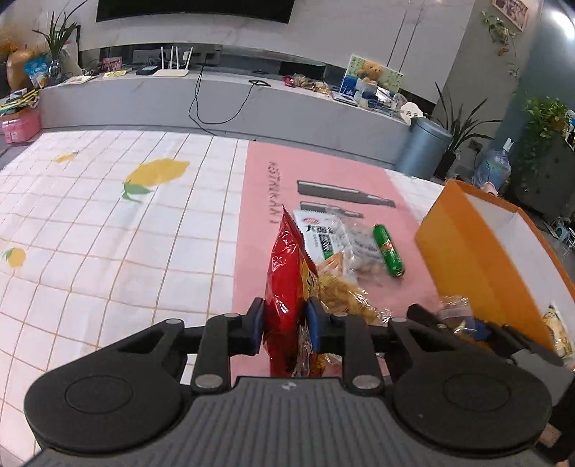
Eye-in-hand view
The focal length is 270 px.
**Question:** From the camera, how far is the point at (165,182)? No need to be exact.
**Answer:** That's 0.3 metres.

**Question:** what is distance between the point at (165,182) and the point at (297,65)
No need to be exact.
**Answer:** 1.5 metres

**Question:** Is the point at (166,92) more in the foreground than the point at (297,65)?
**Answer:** Yes.

